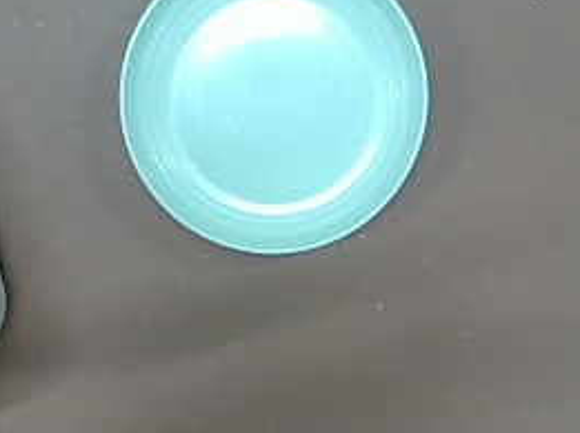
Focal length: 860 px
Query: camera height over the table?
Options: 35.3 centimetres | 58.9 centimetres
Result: 58.9 centimetres
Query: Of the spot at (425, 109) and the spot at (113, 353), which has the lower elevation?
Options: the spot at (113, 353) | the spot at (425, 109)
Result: the spot at (113, 353)
